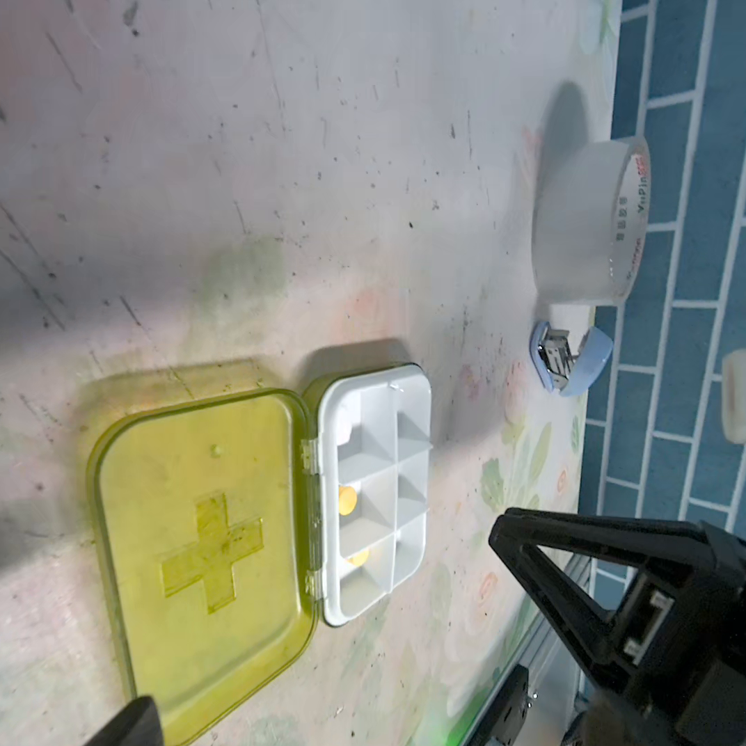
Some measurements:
<question>Check the distance from my fingertips to the yellow-green lid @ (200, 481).</question>
<answer>About 0.081 metres.</answer>
